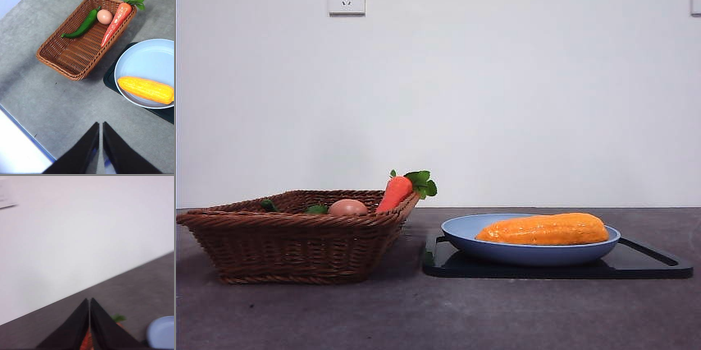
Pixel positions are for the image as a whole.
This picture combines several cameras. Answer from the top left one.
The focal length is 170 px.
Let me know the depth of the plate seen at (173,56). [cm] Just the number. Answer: 43.4
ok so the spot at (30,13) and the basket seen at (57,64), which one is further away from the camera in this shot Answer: spot at (30,13)
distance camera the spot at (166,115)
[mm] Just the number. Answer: 378
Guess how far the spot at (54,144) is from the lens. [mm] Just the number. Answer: 440
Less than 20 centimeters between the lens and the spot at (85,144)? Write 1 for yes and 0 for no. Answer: 1
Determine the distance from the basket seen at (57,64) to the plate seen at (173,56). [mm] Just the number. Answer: 311
